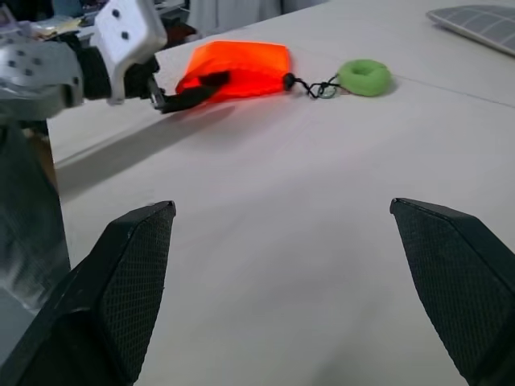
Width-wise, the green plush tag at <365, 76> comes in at 6 centimeters.
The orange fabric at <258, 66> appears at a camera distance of 40 centimeters.
